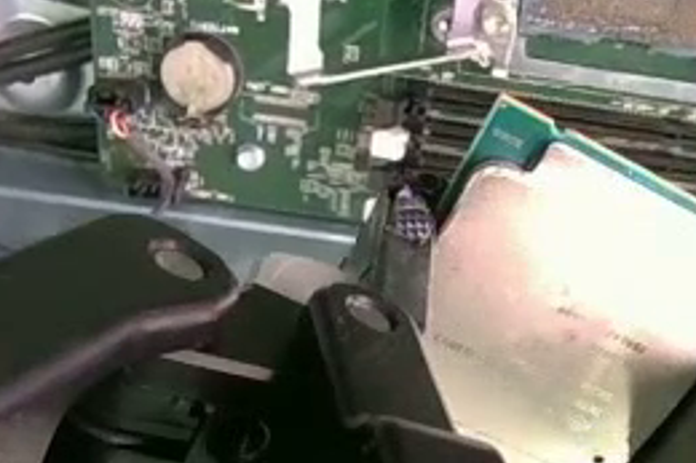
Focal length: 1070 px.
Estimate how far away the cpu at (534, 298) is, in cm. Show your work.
Actual size ≈ 4.2 cm
Opposite edges: (432, 241), (689, 385)
Size in pixels = sqrt((689 - 432)^2 + (385 - 241)^2) = 295 px
Distance = focal length * actual size / size in pixels = 1070 * 4.2 / 295 = 15.2 cm
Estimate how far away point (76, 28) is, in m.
0.298
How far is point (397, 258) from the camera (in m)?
0.138
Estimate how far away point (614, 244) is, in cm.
14.3
